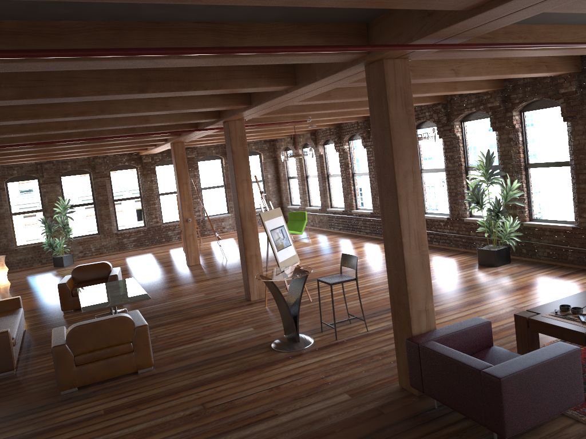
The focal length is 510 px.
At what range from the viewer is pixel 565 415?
4.06 meters

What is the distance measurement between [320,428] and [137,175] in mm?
13979

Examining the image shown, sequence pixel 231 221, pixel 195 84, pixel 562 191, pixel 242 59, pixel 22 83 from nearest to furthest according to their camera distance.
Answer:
pixel 242 59 < pixel 22 83 < pixel 195 84 < pixel 562 191 < pixel 231 221

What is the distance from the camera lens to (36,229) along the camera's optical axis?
51.3 ft

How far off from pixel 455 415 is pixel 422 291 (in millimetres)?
1068

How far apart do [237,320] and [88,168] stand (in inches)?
413

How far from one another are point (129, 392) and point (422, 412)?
10.3ft

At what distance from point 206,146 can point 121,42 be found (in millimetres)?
14288

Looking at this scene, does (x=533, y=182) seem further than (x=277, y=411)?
Yes

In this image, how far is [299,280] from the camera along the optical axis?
6368mm

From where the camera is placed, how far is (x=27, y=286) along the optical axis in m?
12.5

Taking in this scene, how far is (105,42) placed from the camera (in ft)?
11.4

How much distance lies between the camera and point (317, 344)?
626 centimetres

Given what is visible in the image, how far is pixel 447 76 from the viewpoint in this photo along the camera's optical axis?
664cm

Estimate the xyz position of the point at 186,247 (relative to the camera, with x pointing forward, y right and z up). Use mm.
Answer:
(12594, -2637, -1272)

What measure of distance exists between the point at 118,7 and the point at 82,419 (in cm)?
397

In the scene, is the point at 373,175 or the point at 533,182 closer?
the point at 533,182

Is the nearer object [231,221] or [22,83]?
[22,83]

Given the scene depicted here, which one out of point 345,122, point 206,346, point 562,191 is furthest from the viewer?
point 345,122

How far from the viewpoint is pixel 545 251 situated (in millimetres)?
8835

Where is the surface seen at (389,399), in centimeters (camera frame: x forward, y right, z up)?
(467, 89, -188)

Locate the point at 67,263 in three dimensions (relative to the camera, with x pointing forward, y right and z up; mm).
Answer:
(15091, -6721, -2001)

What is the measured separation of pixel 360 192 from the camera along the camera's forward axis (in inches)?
560
